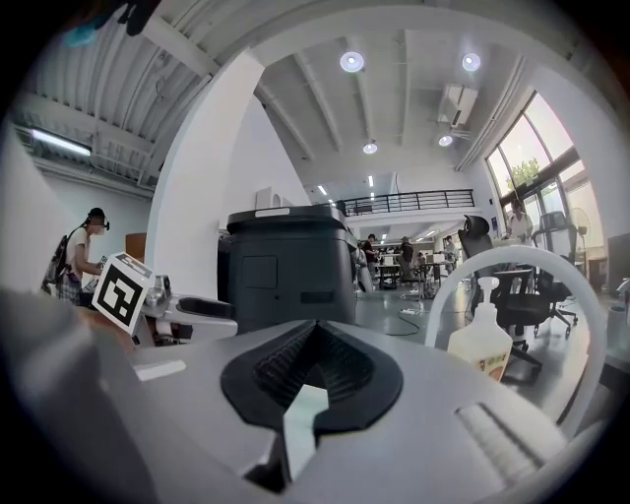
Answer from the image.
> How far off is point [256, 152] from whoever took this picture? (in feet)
6.5 feet
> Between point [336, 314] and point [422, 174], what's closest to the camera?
point [336, 314]
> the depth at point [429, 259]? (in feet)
13.9 feet
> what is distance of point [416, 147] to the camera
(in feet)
14.4 feet
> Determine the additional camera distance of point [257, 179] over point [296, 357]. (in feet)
6.3 feet
